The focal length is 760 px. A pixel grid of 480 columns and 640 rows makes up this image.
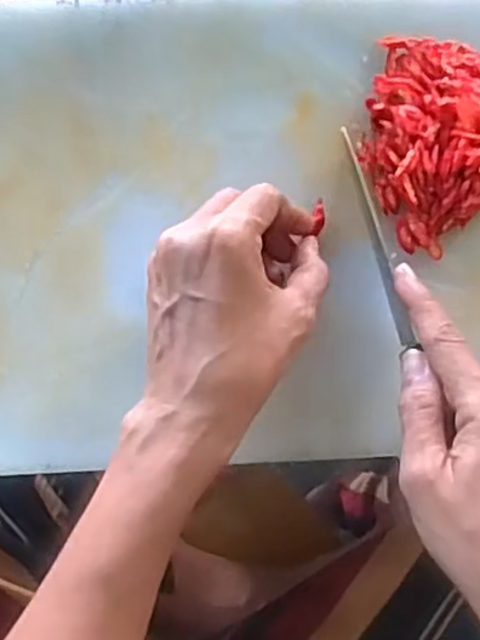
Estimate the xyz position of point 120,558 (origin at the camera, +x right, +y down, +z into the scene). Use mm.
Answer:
(-50, 100, 314)

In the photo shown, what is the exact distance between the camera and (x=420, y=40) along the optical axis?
402 mm

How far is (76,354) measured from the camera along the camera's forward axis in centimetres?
39.1

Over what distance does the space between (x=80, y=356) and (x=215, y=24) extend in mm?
189

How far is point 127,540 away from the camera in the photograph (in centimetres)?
31.4

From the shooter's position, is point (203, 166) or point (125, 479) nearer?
point (125, 479)

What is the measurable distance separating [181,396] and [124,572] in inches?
3.05

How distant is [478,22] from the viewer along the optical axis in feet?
1.356

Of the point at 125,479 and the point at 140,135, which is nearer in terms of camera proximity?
the point at 125,479

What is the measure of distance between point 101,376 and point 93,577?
0.371 ft

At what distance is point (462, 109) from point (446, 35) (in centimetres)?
4.9

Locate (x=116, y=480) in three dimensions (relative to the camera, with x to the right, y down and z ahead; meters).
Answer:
(-0.053, 0.070, 0.326)

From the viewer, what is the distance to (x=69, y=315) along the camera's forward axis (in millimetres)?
390

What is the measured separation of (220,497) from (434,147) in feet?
1.748

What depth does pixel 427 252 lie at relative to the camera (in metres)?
0.400

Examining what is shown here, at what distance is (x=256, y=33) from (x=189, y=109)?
0.176 feet

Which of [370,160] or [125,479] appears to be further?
[370,160]

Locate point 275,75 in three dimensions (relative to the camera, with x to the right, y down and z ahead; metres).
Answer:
(0.019, -0.129, 0.410)

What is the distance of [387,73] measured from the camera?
404mm

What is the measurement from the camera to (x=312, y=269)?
0.367 metres

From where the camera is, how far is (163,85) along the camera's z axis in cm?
40.7
